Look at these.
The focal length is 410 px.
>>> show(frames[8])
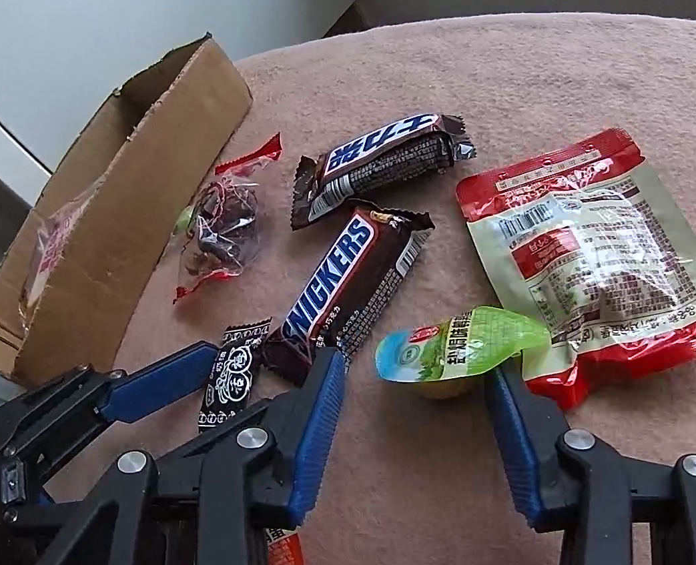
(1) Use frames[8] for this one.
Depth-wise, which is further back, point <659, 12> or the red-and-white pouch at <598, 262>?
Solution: point <659, 12>
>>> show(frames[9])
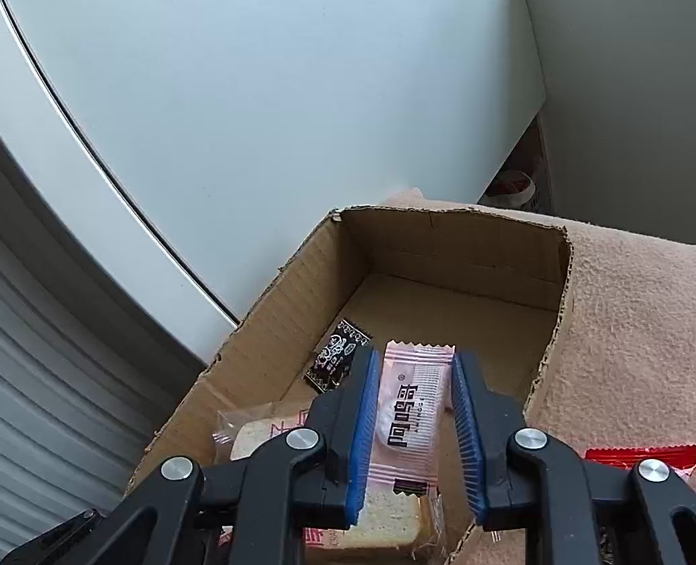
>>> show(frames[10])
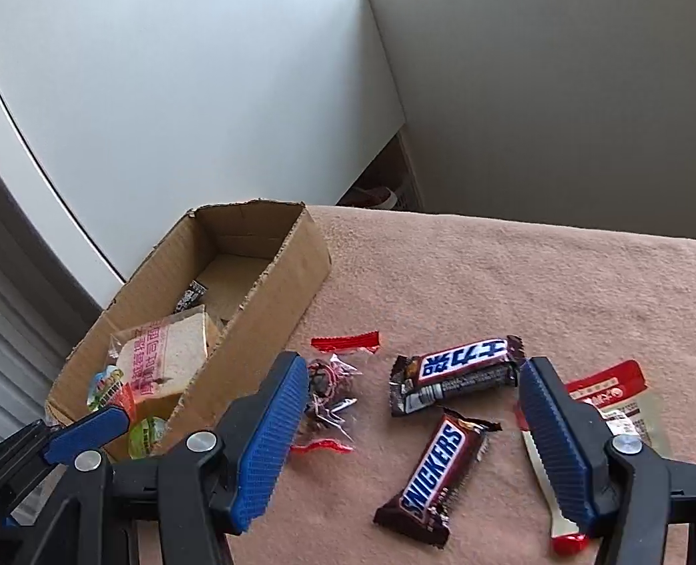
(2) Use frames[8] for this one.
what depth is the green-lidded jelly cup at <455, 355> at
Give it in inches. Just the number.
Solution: 4.3
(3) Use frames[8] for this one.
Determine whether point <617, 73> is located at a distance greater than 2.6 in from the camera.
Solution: yes
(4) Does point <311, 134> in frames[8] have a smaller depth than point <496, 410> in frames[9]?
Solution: no
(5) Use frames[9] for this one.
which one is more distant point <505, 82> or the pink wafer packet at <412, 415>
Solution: point <505, 82>
